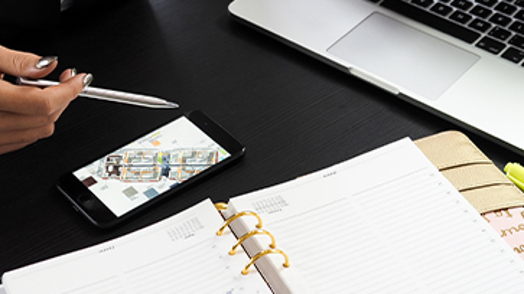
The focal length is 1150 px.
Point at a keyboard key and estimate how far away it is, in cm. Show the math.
Position in the image: (430, 20)
Opposite edges: (384, 0), (477, 39)
Apparent size = √((477 − 384)² + (39 − 0)²) = 101 px
Real size ≈ 7.6 cm
Distance from the camera = focal length × real size / apparent size = 1150 × 7.6 / 101 = 86.5 cm
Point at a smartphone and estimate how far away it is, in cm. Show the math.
Position in the image: (149, 169)
Opposite edges: (71, 202), (228, 134)
Apparent size = √((228 − 71)² + (202 − 134)²) = 171 px
Real size ≈ 11.4 cm
Distance from the camera = focal length × real size / apparent size = 1150 × 11.4 / 171 = 76.7 cm
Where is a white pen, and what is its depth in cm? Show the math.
Position in the image: (107, 94)
Opposite edges: (18, 79), (179, 105)
Apparent size = √((179 − 18)² + (105 − 79)²) = 163 px
Real size ≈ 11.2 cm
Distance from the camera = focal length × real size / apparent size = 1150 × 11.2 / 163 = 79.0 cm
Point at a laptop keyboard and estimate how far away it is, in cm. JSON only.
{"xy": [475, 7], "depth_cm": 88.7}
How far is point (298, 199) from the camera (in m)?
0.72
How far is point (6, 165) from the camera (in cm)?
77.6
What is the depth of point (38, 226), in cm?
73.4
